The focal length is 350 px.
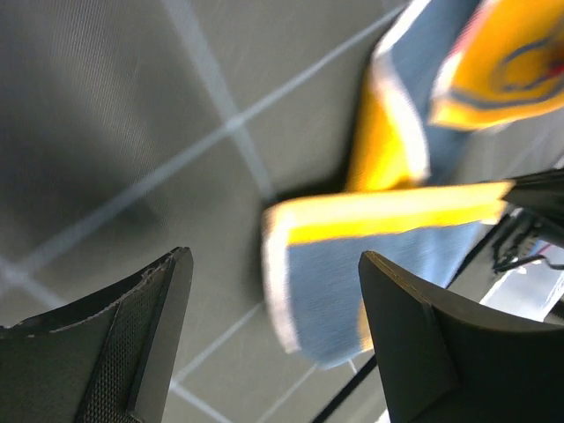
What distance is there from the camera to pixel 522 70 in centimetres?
22.3

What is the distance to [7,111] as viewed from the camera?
106mm

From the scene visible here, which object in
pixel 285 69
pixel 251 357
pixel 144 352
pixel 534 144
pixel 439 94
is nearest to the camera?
pixel 144 352

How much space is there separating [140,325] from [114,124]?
7.4cm

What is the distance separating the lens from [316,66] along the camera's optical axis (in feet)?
0.549

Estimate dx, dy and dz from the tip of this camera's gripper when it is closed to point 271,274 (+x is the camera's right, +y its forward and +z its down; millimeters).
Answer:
(-3, 37, 15)

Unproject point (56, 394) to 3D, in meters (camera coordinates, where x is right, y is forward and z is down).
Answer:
(-0.041, 0.061, 0.033)

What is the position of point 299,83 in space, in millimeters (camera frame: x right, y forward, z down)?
(8, 165, -62)

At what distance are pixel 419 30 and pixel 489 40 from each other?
0.166ft

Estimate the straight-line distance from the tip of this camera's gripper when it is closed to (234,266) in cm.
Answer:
4.7

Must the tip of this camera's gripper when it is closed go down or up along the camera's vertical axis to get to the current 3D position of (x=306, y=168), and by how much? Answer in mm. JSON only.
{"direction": "up", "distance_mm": 43}

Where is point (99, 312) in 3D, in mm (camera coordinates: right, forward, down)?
(-43, 81, 23)

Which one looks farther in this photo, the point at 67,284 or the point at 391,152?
the point at 391,152

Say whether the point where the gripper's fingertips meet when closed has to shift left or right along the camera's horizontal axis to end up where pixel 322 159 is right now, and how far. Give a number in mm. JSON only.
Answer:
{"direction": "right", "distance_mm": 26}

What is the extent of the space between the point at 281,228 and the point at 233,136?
0.052m

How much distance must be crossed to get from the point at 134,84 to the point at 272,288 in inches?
4.70

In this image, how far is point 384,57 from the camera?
7.05 inches

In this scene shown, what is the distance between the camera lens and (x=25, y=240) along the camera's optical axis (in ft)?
0.404

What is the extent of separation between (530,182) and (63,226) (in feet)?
0.940

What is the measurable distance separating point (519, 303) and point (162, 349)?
71.6 cm

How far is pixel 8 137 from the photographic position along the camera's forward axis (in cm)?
10.9

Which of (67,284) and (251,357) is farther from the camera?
(251,357)

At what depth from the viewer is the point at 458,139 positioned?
25.4 cm

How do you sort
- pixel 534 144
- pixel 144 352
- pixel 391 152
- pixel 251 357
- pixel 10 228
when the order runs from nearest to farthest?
1. pixel 144 352
2. pixel 10 228
3. pixel 391 152
4. pixel 251 357
5. pixel 534 144

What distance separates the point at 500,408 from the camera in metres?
0.061

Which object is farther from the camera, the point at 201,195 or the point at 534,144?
the point at 534,144

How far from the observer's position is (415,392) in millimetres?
89
